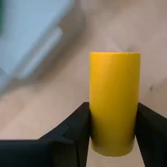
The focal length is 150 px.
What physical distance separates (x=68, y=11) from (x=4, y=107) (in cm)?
15.2

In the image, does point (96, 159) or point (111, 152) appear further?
point (96, 159)

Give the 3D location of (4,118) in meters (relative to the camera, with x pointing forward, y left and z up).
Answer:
(0.213, 0.108, -0.049)

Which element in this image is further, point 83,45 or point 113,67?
point 83,45

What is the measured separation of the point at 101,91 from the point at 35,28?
0.502ft

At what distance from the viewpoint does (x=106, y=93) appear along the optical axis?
7.9cm

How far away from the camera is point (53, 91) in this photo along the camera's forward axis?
0.20m

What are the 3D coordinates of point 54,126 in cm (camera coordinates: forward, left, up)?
(20.2, 3.8, -5.7)

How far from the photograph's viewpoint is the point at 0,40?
0.668 feet

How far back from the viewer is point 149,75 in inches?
6.94

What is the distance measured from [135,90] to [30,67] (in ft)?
0.51

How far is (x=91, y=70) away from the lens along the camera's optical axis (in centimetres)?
8.7

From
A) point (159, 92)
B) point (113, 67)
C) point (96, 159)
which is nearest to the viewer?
point (113, 67)

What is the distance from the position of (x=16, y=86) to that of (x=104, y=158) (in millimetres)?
150

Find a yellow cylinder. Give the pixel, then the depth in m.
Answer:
(113, 102), 0.079 m

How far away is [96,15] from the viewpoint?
181 mm

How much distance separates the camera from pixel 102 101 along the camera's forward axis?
3.18 inches

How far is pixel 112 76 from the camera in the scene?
0.08 m
